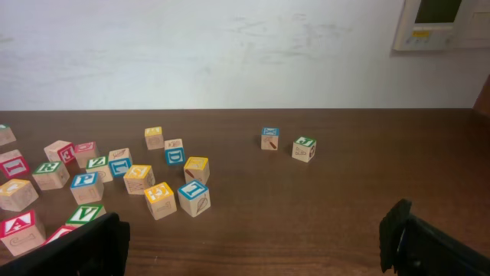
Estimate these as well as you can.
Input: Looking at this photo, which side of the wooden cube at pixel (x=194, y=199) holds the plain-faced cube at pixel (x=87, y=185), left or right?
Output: left
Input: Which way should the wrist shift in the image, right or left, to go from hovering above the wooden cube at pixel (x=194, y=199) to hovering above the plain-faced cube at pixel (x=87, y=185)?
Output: left
